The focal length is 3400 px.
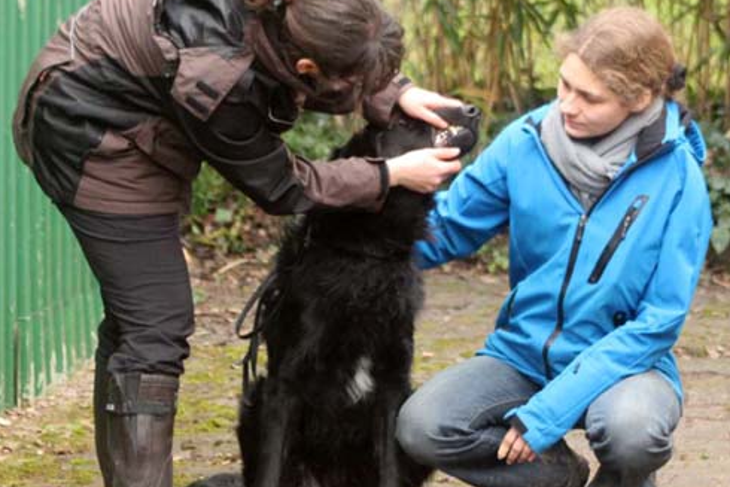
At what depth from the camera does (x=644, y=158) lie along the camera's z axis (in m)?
8.20

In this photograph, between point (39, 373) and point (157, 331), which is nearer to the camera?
point (157, 331)

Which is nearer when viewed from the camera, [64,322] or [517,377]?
[517,377]

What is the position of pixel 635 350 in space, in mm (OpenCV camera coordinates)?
(649, 257, 8167)

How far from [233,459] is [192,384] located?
205 centimetres

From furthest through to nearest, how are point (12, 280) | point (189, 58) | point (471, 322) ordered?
point (471, 322) > point (12, 280) > point (189, 58)

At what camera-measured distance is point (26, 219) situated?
11.7 metres

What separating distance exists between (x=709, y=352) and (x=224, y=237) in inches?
161

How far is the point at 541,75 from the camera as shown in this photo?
59.6 ft

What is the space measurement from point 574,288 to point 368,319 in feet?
1.69

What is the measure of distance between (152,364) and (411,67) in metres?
10.4

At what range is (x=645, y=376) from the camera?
27.1 feet

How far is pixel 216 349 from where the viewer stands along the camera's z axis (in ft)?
44.7

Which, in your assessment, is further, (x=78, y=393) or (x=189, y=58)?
(x=78, y=393)

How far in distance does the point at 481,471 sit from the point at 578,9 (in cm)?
889

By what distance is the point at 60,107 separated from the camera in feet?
25.0

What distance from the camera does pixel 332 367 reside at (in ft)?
27.3

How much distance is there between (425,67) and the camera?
17892mm

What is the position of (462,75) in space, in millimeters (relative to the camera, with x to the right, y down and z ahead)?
(510, -880, 17798)

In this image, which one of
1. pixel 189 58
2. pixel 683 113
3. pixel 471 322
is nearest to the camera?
pixel 189 58

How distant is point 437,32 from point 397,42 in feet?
32.6

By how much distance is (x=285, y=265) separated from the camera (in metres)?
8.43

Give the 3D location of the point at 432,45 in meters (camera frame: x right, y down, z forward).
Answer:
(0.35, -1.03, 17.74)
